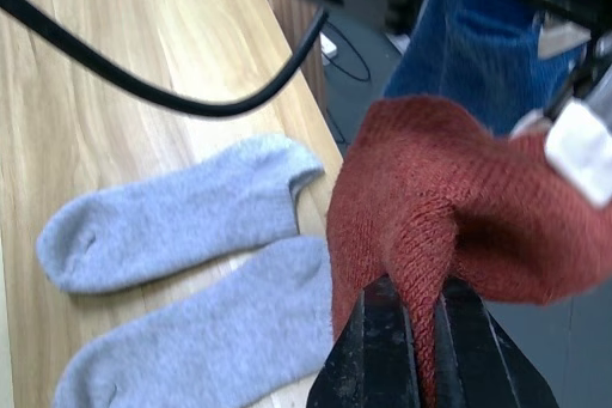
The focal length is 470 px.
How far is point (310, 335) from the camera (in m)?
0.28
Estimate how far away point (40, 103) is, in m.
0.36
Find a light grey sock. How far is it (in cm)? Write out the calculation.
Pixel: (124, 236)
Opposite edges: (39, 261), (321, 171)
Span in pixels = sqrt((321 - 39)**2 + (261 - 171)**2) = 296 px
Real span ~ 18.4 cm
Depth = focal length * real span / span in pixels = 470 * 18.4 / 296 = 29.2 cm
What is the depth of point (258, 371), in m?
0.27
